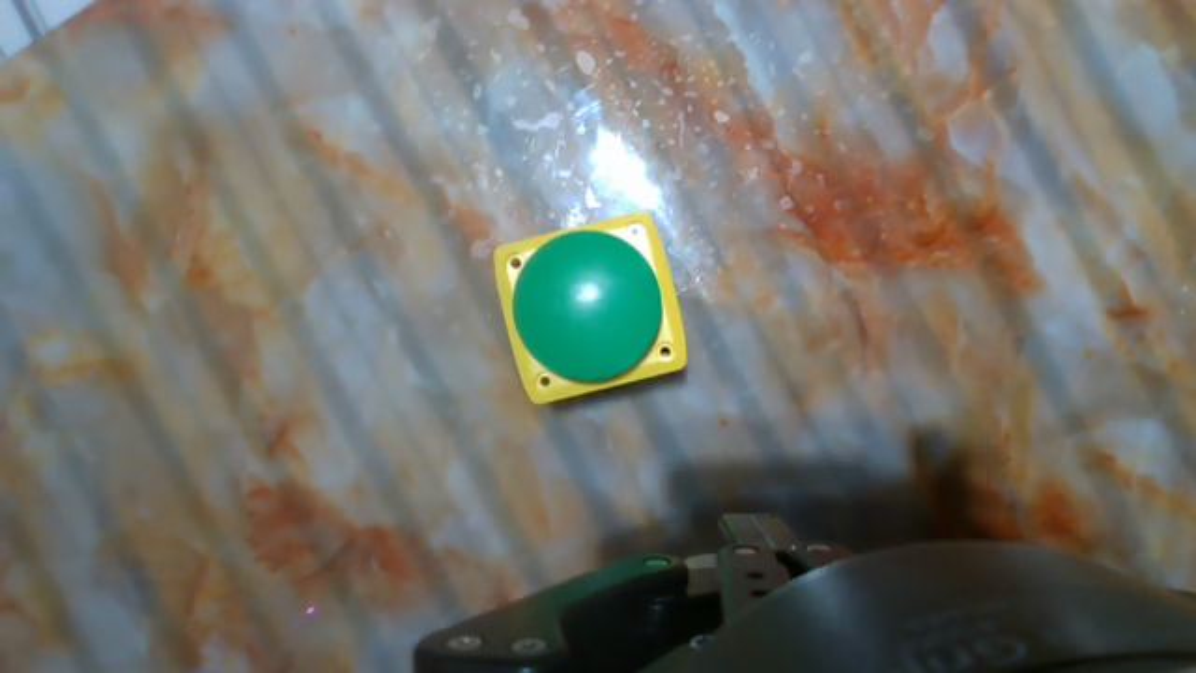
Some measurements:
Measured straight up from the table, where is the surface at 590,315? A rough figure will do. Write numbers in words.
nine centimetres
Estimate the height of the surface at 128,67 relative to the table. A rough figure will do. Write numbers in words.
zero centimetres
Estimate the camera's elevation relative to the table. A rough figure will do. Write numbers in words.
forty-three centimetres
